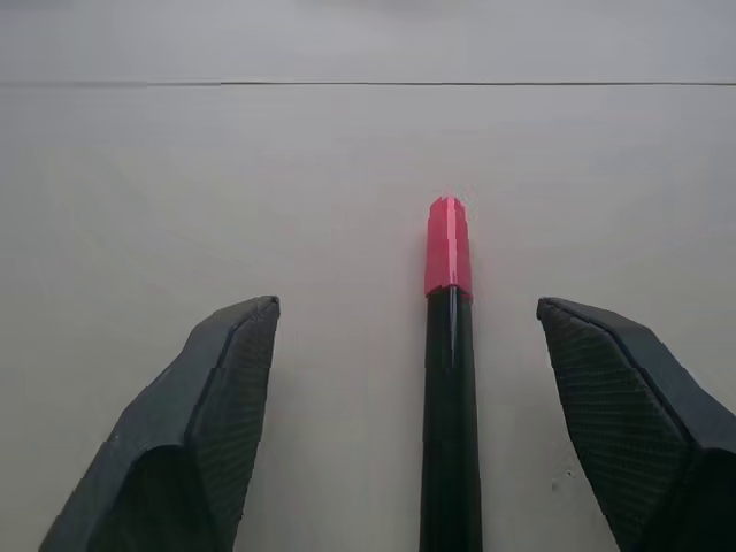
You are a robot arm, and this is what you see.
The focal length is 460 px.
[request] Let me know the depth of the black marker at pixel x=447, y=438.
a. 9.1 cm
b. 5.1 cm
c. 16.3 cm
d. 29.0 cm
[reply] a.
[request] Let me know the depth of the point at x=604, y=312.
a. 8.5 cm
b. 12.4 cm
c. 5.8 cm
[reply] a.
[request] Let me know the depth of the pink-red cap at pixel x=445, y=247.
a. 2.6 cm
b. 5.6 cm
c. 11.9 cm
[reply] c.
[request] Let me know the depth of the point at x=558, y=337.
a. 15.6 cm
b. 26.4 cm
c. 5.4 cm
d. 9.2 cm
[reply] d.
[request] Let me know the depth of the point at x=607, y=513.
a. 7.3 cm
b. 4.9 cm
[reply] a.
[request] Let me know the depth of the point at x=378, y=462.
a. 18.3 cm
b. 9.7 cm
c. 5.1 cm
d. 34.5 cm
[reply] b.
